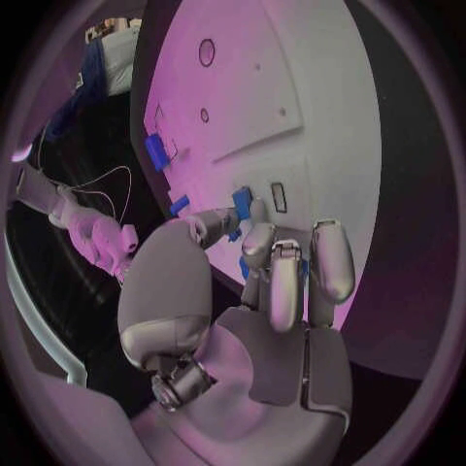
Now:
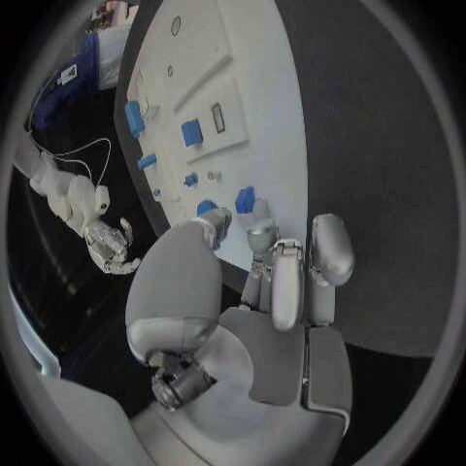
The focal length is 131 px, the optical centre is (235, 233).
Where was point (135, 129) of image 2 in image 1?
[160, 167]
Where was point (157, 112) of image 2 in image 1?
[187, 154]
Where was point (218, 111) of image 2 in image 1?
[280, 191]
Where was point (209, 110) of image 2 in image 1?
[266, 184]
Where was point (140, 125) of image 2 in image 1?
[165, 163]
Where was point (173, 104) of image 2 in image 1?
[211, 156]
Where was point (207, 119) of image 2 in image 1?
[263, 193]
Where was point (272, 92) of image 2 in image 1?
[348, 190]
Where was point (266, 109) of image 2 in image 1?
[338, 205]
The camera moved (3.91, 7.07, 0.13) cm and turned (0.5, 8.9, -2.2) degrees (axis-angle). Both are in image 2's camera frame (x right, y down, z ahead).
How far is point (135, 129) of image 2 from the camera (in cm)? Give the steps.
Same point in image 1: (160, 167)
Lens distortion: too large to triangulate
Estimated depth ≈ 19.8 cm
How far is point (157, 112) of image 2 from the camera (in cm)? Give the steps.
Same point in image 1: (187, 154)
Lens distortion: too large to triangulate
Estimated depth ≈ 16.9 cm
